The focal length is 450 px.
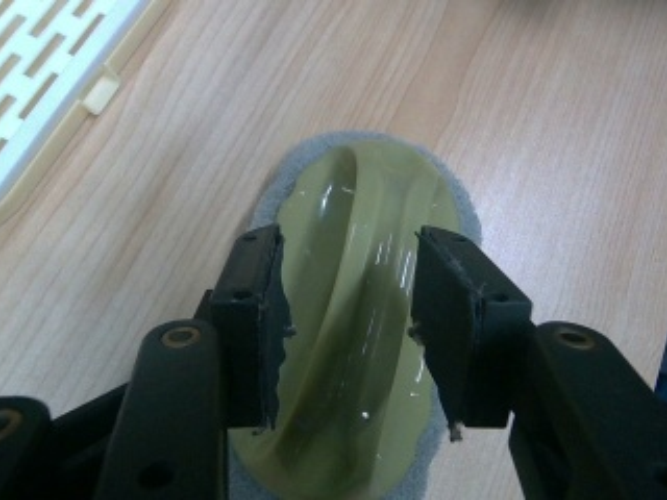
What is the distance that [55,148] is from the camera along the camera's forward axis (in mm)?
169

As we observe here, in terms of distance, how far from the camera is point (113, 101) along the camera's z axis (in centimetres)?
18.1

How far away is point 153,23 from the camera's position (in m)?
0.19

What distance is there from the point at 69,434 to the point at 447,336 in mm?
64

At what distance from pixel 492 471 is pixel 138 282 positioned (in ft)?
0.47

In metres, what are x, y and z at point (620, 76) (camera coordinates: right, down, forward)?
(0.133, -0.081, 0.216)

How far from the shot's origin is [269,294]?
82 millimetres

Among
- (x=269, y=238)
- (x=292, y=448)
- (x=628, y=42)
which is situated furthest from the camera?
(x=628, y=42)

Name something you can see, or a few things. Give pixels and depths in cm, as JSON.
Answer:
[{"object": "olive-green scrubber", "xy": [357, 313], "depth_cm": 12.7}]

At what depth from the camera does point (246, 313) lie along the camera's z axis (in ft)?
0.24

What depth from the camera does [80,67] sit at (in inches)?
6.68

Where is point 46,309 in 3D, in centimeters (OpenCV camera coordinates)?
(-10.4, 2.2, 15.7)

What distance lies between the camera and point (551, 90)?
0.686ft

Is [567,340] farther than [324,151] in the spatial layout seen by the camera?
No

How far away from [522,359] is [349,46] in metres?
0.17

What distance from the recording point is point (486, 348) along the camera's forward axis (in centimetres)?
7.6

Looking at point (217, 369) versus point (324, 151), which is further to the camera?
point (324, 151)

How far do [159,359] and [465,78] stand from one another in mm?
189
